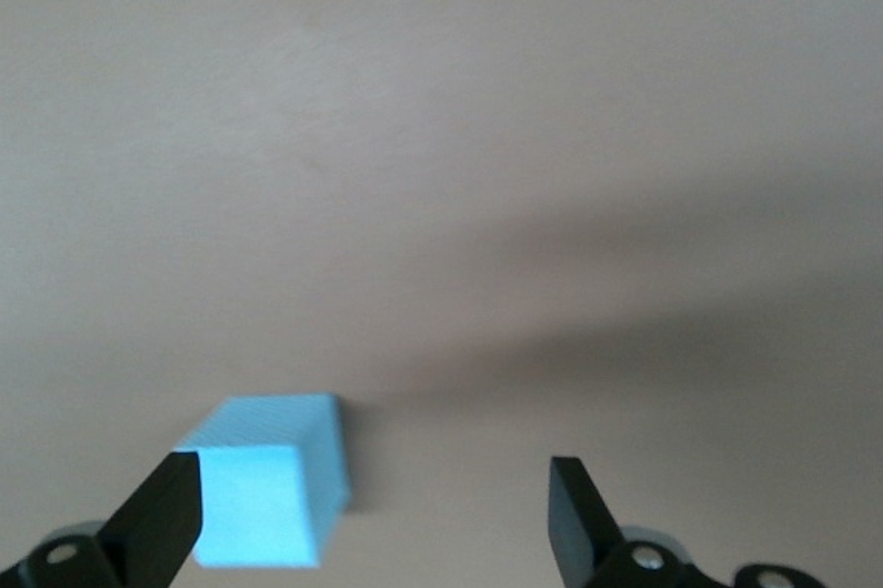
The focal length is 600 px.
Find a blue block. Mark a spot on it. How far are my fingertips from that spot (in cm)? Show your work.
Where the fingertips would meet: at (380, 468), depth ≈ 16.4 cm
Blue block: at (269, 496), depth ≈ 25.6 cm
Ahead = object depth - fingertip depth = 25.6 - 16.4 = 9.2 cm
Right of the fingertips ≈ -5.4 cm
Down from the fingertips ≈ 4.6 cm
Total distance = √(ahead² + right² + down²) = √(9.2² + (-5.4)² + 4.6²) = 11.6 cm
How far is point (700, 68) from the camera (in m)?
0.268
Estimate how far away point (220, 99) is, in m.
0.299
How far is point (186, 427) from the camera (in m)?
0.332
